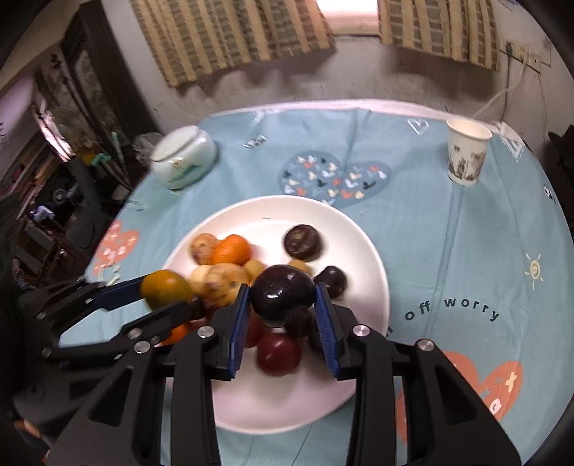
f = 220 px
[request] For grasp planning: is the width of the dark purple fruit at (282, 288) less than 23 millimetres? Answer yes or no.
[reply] No.
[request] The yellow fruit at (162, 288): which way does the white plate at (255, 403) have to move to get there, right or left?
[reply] Left.
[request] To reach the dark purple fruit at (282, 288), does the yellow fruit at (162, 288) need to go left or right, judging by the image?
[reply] Right.
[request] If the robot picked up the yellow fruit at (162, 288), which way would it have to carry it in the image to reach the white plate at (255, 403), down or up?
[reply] Down.
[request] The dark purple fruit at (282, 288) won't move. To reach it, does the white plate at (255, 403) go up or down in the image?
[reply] Up.
